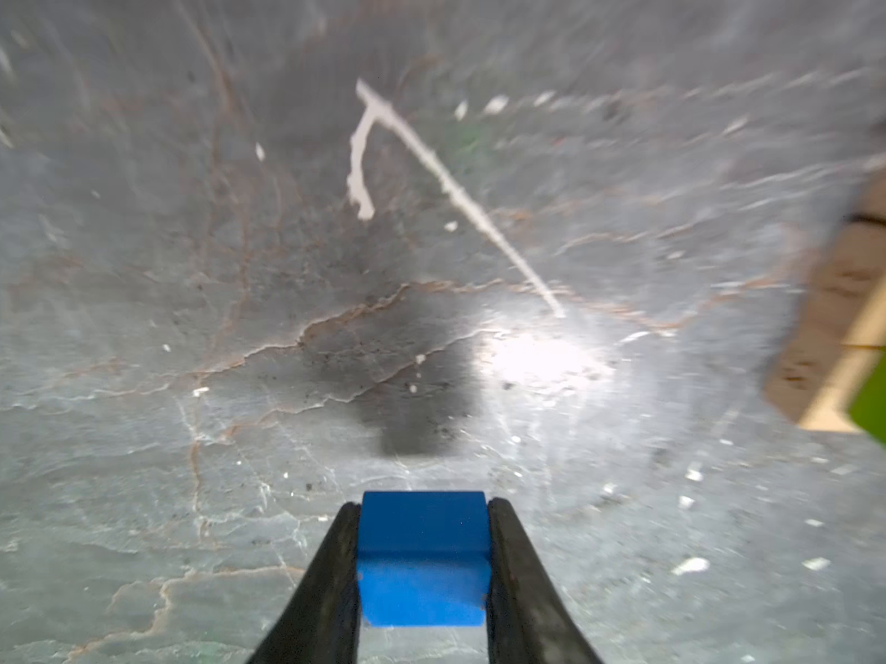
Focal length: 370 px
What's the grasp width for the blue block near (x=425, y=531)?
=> 27 millimetres
